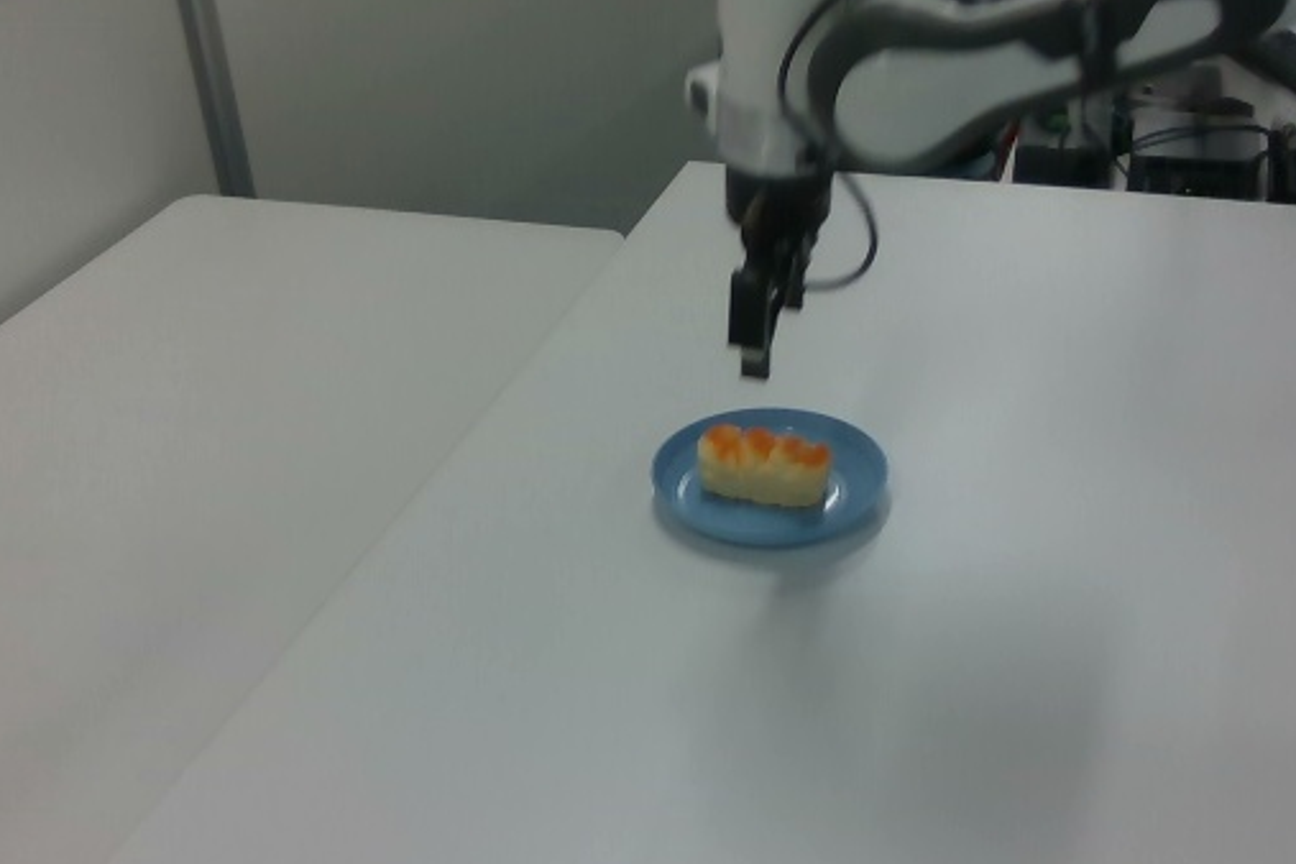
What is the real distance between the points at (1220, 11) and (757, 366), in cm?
40.5
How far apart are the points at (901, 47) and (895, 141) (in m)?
0.053
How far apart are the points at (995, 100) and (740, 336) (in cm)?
27.7
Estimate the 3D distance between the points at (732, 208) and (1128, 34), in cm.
31.3
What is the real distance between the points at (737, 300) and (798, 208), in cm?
7.5
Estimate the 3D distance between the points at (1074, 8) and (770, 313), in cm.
32.8
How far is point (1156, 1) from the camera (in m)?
0.830
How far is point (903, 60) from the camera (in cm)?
87.2
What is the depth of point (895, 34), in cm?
87.2
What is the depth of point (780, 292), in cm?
111.5
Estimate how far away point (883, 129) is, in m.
0.895
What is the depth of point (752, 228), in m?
1.083
